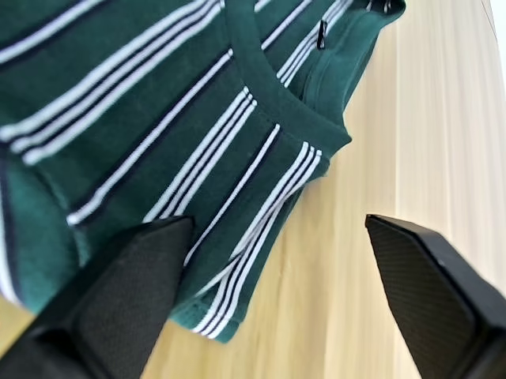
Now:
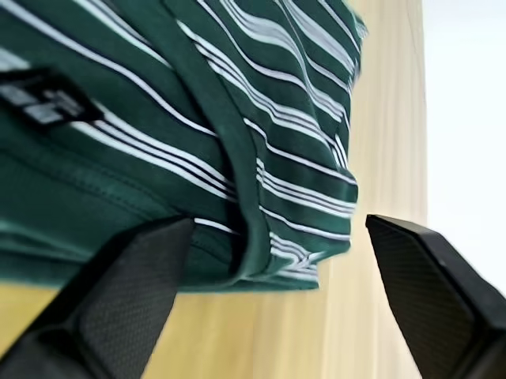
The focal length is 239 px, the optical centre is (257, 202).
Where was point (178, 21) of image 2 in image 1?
out of view
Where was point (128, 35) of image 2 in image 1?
out of view
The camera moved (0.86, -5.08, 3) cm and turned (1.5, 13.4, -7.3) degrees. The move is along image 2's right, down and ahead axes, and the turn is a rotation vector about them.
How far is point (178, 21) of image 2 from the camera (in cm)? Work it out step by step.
Same point in image 1: out of view, so can't triangulate
Depth ≈ 9.8 cm
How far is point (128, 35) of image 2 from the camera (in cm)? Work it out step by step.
Same point in image 1: out of view, so can't triangulate
Depth ≈ 8.5 cm
